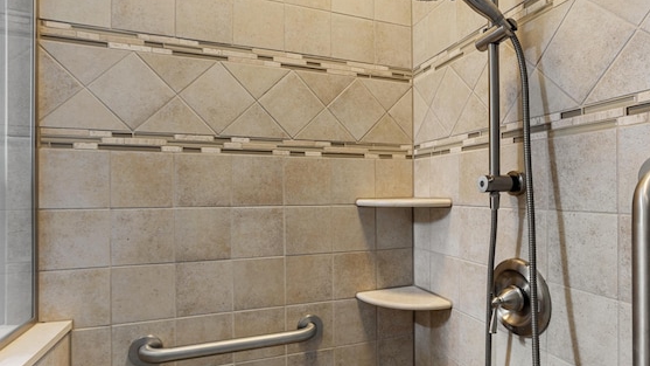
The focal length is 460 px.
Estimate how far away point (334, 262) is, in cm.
132.2
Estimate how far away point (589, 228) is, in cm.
83.2
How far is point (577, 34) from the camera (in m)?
0.864
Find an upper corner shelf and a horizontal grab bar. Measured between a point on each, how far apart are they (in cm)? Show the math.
Upper corner shelf: at (405, 202), depth ~ 121.4 cm
Horizontal grab bar: at (165, 354), depth ~ 110.1 cm
Offset across the image ~ 68.9 cm
Depth offset = 121.4 - 110.1 = 11.3 cm
Total distance = sqrt(offset across the image**2 + depth offset**2) = sqrt(68.9**2 + 11.3**2) = 69.8 cm
